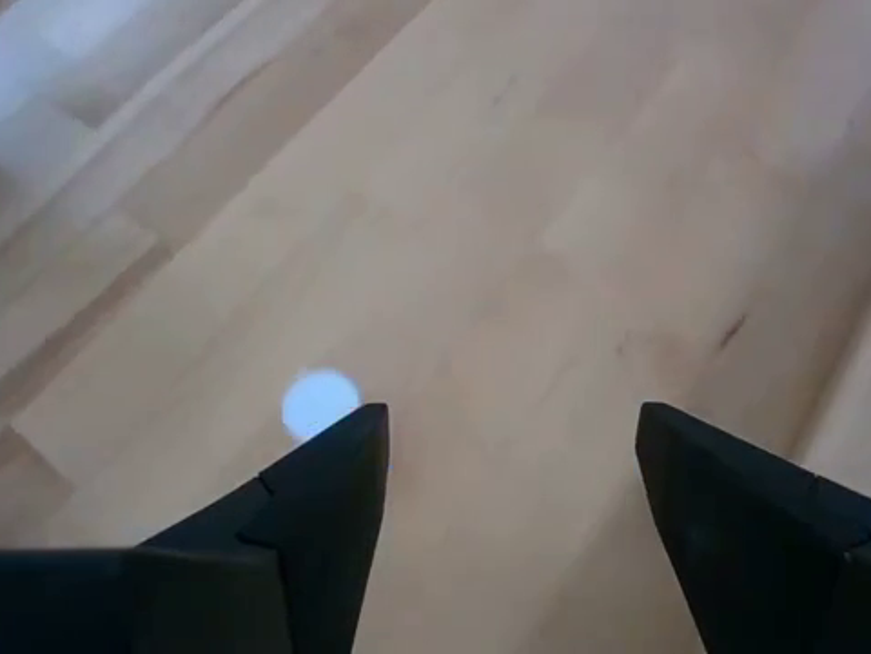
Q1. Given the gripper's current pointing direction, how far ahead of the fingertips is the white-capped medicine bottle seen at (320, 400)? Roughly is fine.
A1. approx. 14 centimeters

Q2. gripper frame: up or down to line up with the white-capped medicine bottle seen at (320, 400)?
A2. down

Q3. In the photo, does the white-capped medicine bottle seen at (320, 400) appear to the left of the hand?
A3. yep

